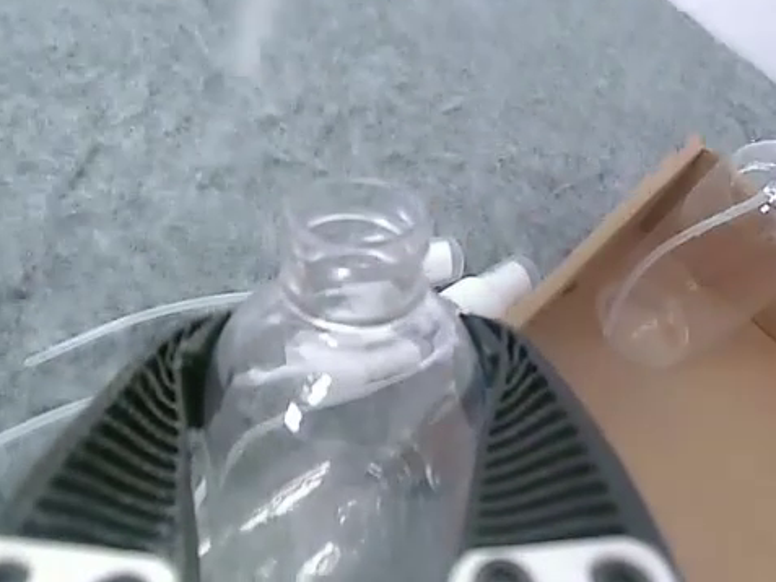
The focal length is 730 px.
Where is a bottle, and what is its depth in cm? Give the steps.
Position in the image: (344, 392)
Endpoints: (209, 382), (480, 382)
Apparent span = 480 - 209 = 271 px
Actual span ≈ 4.3 cm
Depth = focal length × actual span / apparent span = 730 × 4.3 / 271 = 11.6 cm
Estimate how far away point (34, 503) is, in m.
0.083
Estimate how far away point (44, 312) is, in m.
0.230
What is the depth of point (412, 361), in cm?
11.5
